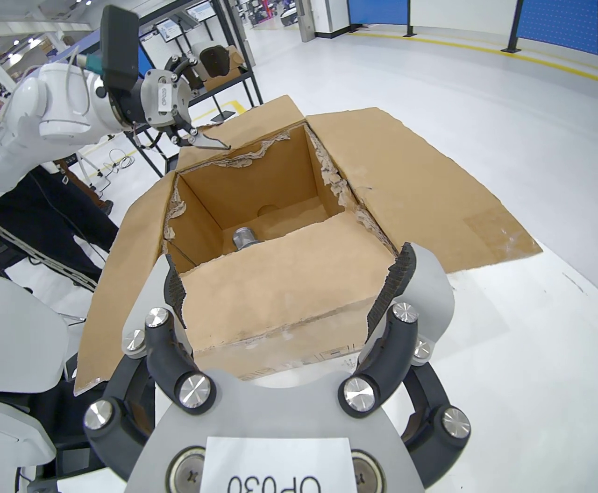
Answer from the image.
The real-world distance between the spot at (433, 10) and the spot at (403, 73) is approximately 1.20 metres.
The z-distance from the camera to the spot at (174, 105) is 0.30 metres.
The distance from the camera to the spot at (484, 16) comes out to 1.90 metres.
